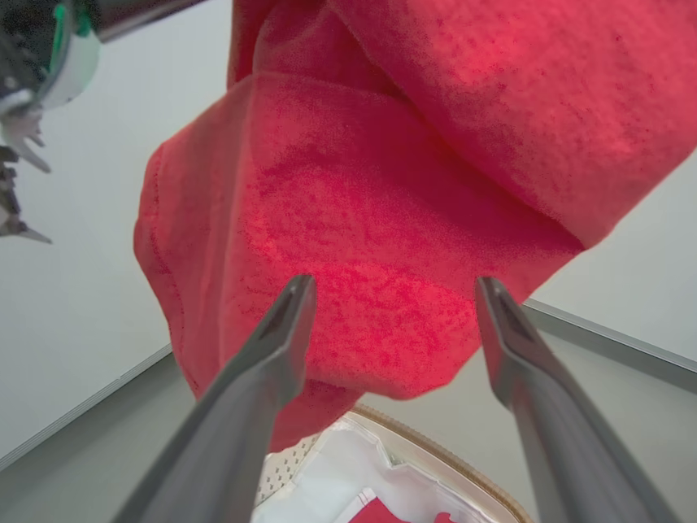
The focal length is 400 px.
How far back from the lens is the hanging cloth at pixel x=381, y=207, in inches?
Looks like 5.3 inches.
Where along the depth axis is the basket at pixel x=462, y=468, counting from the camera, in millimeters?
That's 390 millimeters.
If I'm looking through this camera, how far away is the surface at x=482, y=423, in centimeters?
58.3 centimeters from the camera.
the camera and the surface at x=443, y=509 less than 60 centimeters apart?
Yes.
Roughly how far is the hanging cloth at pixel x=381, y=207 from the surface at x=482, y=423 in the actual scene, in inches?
About 21.7 inches apart.
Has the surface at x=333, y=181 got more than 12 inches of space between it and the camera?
No.
